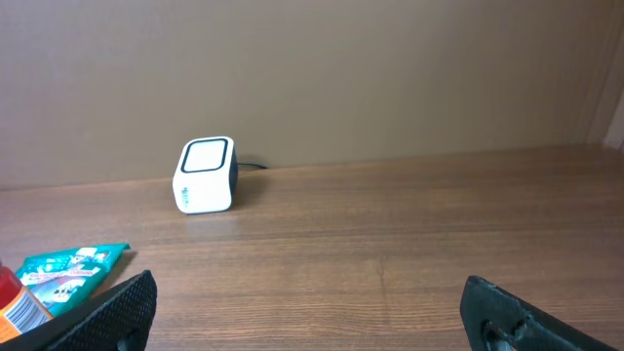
Forward distance along the gripper's axis, fingertips to the barcode at pixel [26, 316] (centimeters)?
7.9 cm

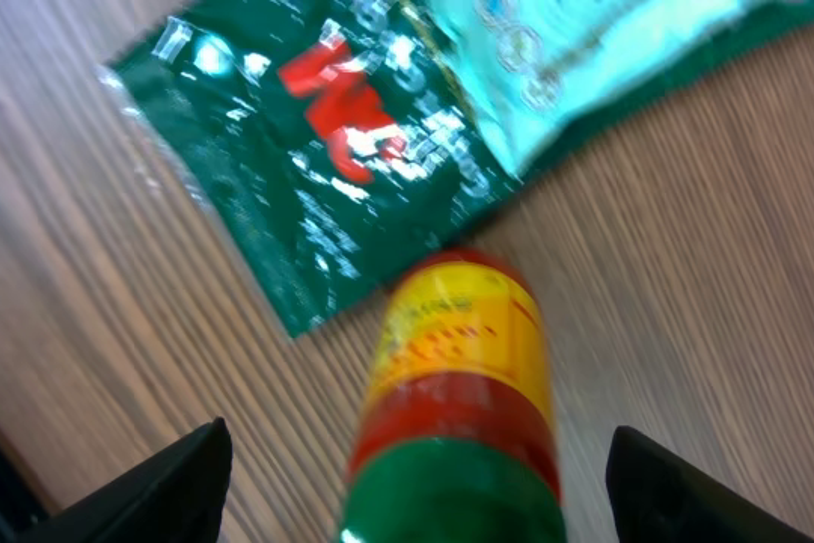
Forward distance along the gripper's axis, fingertips to the packet at pixel [314, 100] (centimeters)?
13.4 cm

